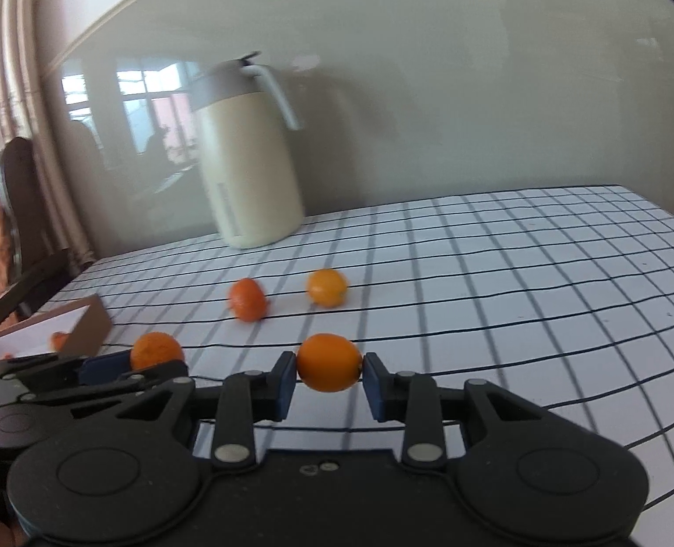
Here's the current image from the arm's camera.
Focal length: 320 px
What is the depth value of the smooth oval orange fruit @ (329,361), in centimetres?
Somewhere near 13.5 centimetres.
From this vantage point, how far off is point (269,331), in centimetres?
It's roughly 27.6 centimetres from the lens.
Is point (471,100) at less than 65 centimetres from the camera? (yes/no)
yes
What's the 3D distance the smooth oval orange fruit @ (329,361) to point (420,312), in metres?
Straight line: 0.141 metres.
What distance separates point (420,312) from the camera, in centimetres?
Roughly 25.7 centimetres from the viewpoint.
